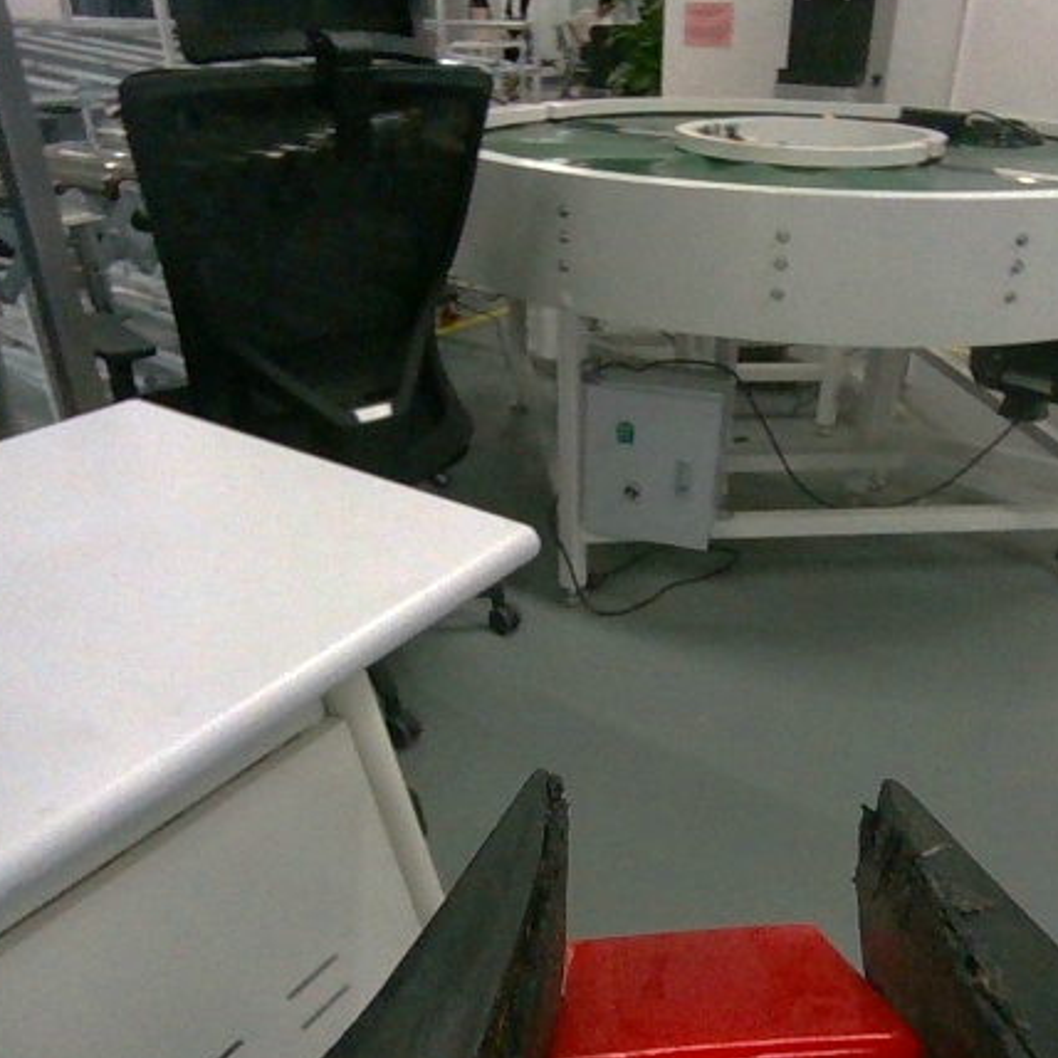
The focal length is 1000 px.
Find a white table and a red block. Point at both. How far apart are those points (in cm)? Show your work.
White table: pixel (80, 624), depth ≈ 60.6 cm
Red block: pixel (732, 1051), depth ≈ 7.7 cm
Difference in the image plane ≈ 33.2 cm
Depth difference = 60.6 − 7.7 = 52.9 cm
Total distance = √(difference in the image plane² + depth difference²) = √(33.2² + 52.9²) = 62.5 cm
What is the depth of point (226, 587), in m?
0.643
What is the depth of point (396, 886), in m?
0.841
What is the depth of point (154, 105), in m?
1.113
